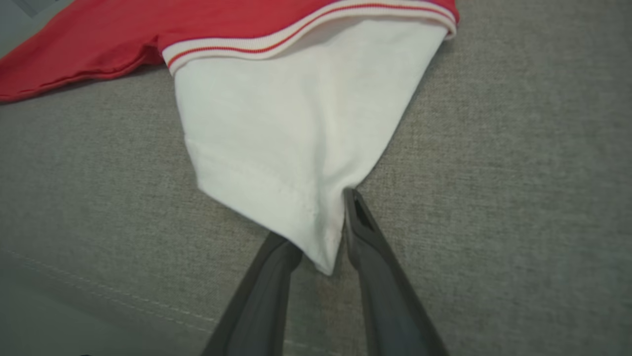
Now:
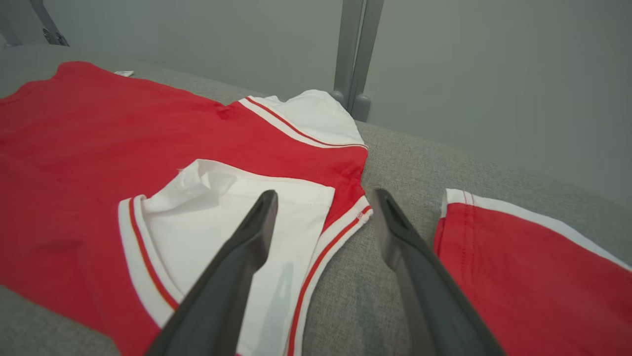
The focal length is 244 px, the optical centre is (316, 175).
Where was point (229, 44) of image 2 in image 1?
out of view
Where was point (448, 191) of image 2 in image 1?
out of view
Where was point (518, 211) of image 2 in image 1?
out of view
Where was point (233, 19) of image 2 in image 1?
out of view
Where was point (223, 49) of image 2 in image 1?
out of view
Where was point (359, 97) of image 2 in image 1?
out of view
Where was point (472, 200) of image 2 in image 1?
out of view
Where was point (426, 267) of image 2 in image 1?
on the gripper
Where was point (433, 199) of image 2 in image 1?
out of view
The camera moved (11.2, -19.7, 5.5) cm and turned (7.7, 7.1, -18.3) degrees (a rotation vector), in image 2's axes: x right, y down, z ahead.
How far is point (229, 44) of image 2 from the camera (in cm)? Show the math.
Same point in image 1: out of view, so can't triangulate
Depth by eye ≈ 53.4 cm
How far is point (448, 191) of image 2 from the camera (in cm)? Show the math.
Same point in image 1: out of view, so can't triangulate
Depth by eye ≈ 17.8 cm
